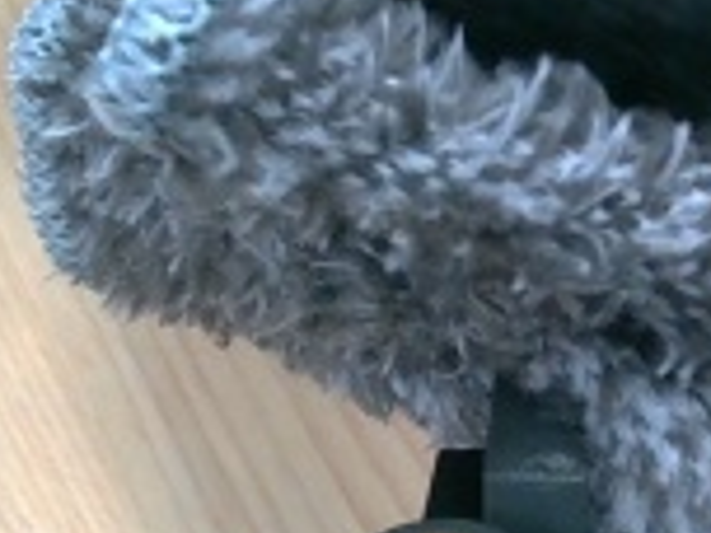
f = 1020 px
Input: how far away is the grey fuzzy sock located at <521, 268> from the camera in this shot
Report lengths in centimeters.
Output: ~8.0 cm
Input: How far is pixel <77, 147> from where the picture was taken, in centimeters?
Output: ~9.8 cm
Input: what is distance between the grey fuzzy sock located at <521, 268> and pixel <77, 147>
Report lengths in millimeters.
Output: ~42 mm
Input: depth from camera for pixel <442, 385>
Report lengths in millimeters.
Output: ~95 mm
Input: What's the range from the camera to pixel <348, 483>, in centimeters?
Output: ~16.7 cm
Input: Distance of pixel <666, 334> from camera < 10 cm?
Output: yes
